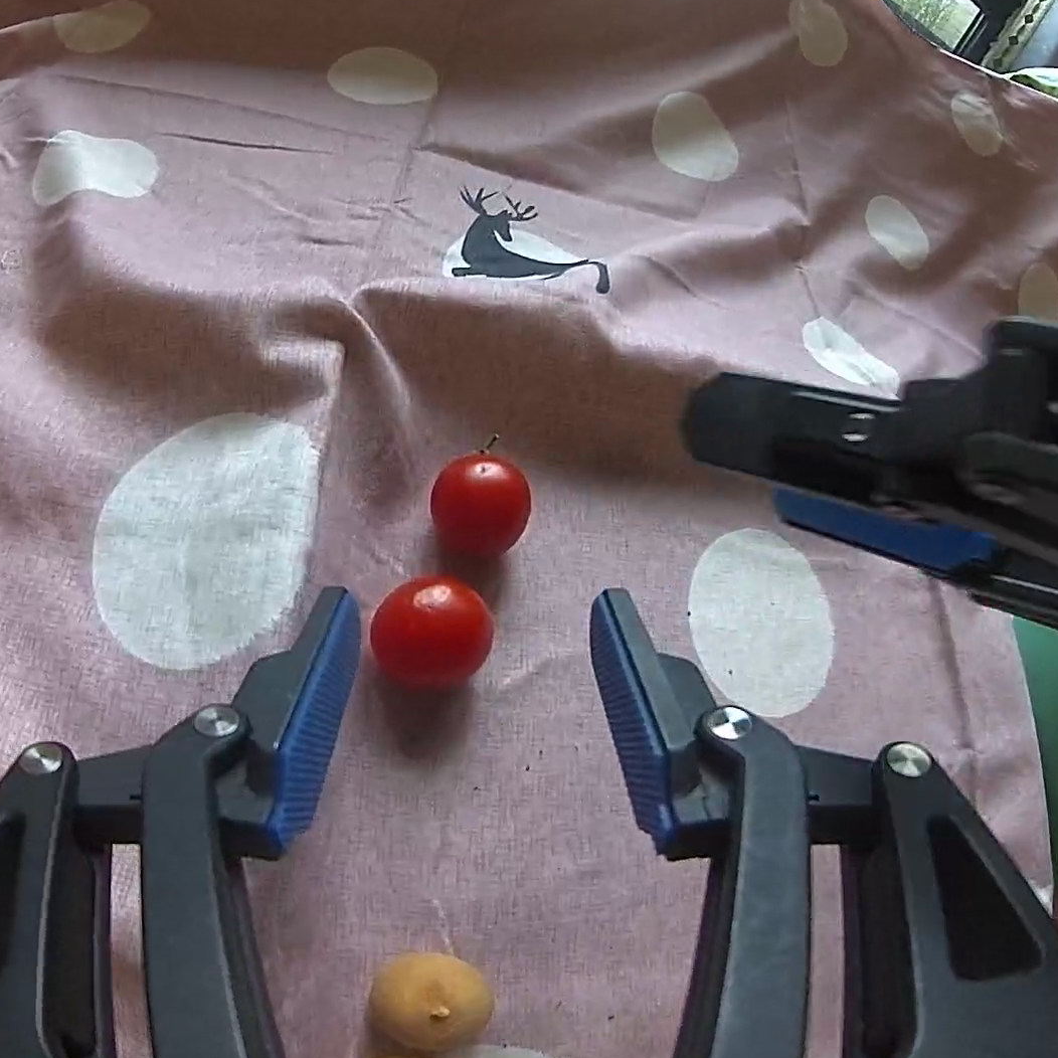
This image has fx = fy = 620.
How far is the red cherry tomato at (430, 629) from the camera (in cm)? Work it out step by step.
Physical size ≈ 2.7 cm
Opposite edges: (430, 576), (430, 688)
Apparent size = 688 - 576 = 112 px
Depth = focal length * physical size / apparent size = 620 * 2.7 / 112 = 14.9 cm
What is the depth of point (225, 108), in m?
0.261
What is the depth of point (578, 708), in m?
0.158
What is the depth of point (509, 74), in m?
0.331
